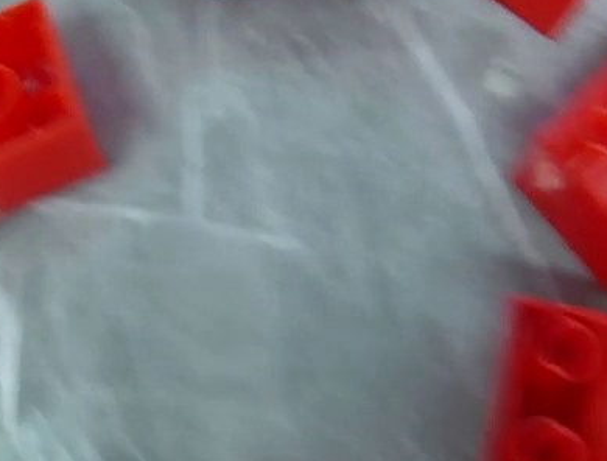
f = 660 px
depth of the spot at pixel (570, 220) - 4.6 inches.
the spot at pixel (288, 318) distance from viewpoint - 4.6 inches.
the spot at pixel (58, 201) depth (from camera) - 4.8 inches.
